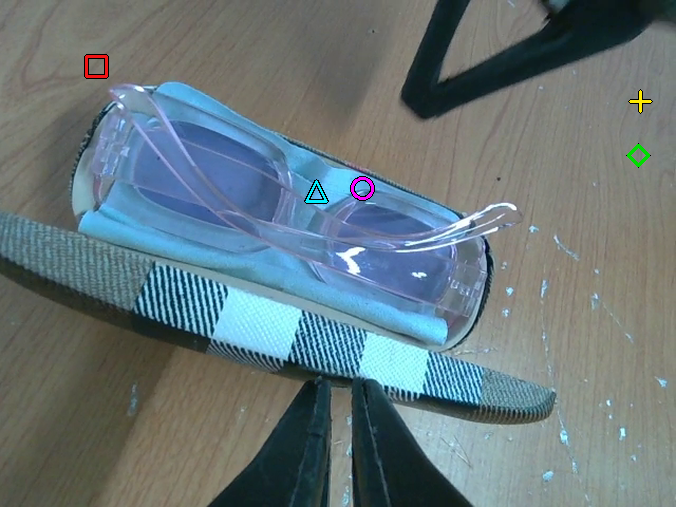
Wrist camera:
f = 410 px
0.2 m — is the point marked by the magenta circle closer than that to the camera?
Yes

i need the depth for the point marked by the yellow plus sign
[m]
0.328 m

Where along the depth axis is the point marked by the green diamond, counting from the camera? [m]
0.300 m

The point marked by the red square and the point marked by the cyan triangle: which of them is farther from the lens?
The point marked by the red square

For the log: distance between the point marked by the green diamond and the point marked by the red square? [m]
0.347 m

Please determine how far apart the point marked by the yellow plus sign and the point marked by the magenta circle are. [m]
0.316 m

